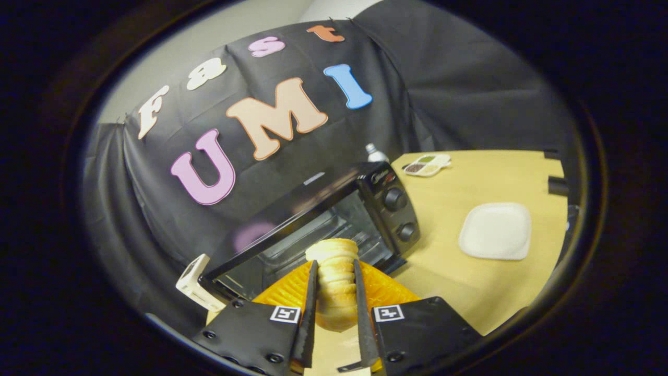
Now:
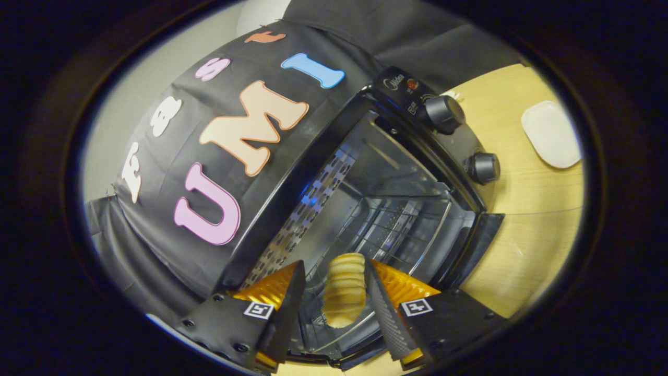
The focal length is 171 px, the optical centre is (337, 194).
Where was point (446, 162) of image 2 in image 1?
[382, 224]
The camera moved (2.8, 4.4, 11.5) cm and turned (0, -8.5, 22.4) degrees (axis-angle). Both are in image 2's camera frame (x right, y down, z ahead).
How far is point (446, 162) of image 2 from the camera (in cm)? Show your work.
In image 1: (382, 224)
Lens distortion: too large to triangulate
Estimated depth: about 11.4 cm
